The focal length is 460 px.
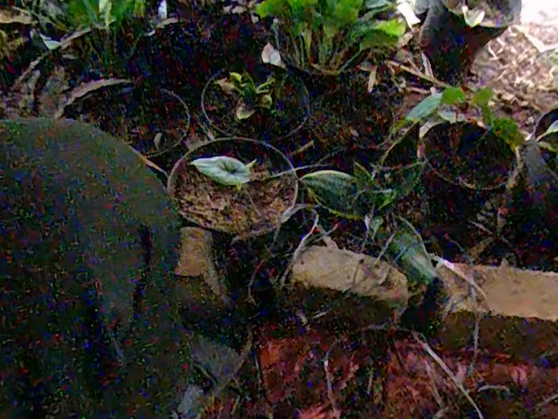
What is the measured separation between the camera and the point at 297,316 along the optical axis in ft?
2.017

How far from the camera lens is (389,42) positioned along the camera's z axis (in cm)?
100.5

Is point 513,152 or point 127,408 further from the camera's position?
point 513,152

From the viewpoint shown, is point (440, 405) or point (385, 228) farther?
point (385, 228)

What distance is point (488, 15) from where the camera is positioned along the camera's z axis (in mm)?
935

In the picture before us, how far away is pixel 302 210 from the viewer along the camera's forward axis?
63.9 centimetres

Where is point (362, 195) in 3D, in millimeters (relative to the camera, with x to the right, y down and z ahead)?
(116, -20, 641)

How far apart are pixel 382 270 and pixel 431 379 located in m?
0.151

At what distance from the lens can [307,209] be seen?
0.637m

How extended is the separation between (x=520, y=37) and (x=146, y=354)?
104.4cm

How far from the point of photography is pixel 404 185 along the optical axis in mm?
637

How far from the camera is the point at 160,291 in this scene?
1.884 ft

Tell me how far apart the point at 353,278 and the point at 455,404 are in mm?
197

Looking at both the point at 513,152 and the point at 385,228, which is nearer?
the point at 385,228

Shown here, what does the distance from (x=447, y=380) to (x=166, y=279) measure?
37.7cm

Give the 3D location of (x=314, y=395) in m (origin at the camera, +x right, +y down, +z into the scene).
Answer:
(0.046, 0.242, 0.601)

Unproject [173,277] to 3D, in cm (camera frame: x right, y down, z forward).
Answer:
(-13.4, 8.6, 58.5)

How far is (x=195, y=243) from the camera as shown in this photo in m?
0.615

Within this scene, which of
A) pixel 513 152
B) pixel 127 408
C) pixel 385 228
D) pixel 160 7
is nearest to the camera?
pixel 127 408

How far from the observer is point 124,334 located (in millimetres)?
555

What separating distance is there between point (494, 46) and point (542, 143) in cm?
42.9

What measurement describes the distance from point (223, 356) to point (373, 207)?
28.3 cm

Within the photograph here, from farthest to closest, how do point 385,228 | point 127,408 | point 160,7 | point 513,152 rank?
point 160,7 → point 513,152 → point 385,228 → point 127,408
